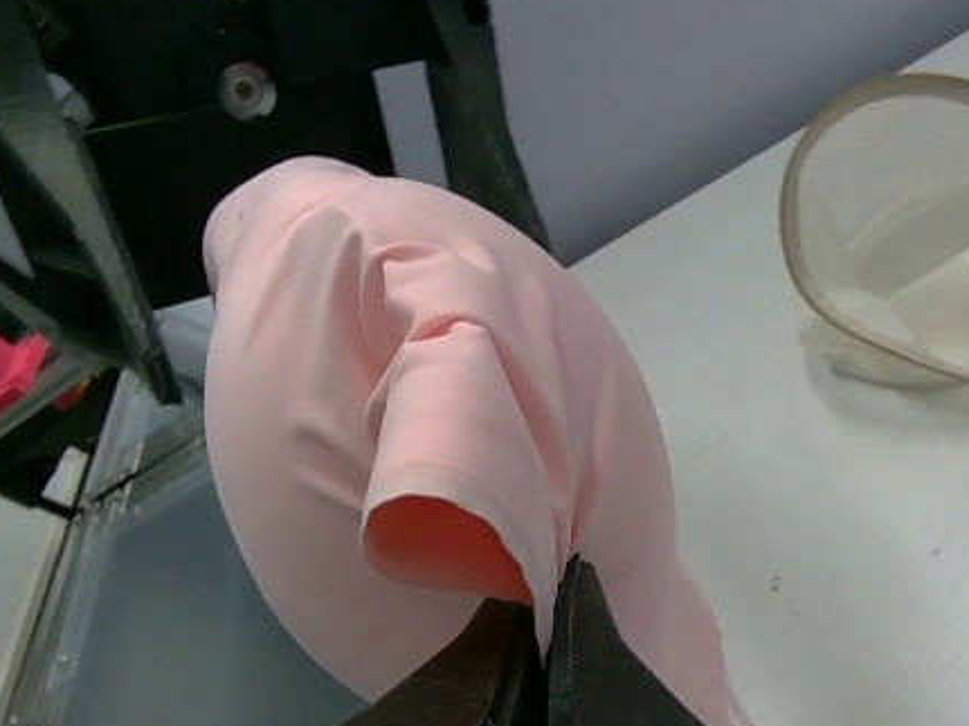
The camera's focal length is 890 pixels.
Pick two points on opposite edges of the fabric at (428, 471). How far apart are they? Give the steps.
Actual size ≈ 7.9 cm
Opposite edges: (231, 529), (652, 407)
Apparent size = sqrt((652 - 231)^2 + (529 - 407)^2) = 438 px
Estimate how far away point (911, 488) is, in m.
0.47
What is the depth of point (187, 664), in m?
0.70
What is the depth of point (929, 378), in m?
0.49
